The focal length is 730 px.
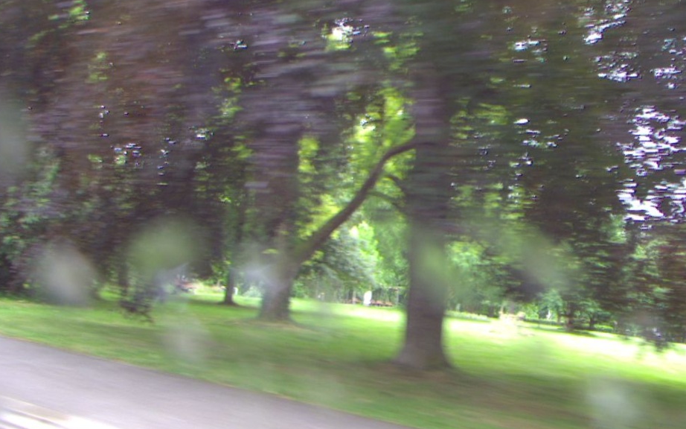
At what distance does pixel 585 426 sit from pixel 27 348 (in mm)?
7965

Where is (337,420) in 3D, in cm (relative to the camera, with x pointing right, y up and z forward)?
(-6, -214, 775)

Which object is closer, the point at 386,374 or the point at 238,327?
the point at 386,374

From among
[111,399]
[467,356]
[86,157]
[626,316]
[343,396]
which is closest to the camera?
[111,399]

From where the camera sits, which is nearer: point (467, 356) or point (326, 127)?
point (326, 127)

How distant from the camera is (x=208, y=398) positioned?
26.8ft

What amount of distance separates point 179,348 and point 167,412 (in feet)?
20.0

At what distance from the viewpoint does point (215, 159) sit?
38.0ft

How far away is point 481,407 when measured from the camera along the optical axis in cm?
966

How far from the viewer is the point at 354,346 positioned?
1937 cm

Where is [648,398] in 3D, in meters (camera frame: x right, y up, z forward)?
(5.94, -3.41, 13.88)

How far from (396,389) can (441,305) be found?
2310 mm

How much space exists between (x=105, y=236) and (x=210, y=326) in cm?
798

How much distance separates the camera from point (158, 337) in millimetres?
15169

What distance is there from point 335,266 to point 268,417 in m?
27.0

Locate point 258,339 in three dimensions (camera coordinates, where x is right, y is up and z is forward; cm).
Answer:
(-215, -305, 1851)

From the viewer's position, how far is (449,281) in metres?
12.4

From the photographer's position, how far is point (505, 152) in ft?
22.7

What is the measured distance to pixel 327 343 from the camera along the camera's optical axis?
19.7 meters

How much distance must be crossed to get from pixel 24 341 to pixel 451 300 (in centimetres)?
701

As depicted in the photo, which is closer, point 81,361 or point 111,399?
point 111,399

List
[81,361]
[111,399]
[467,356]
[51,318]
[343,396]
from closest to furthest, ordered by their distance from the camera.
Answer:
[111,399]
[343,396]
[81,361]
[51,318]
[467,356]

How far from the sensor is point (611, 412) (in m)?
10.5
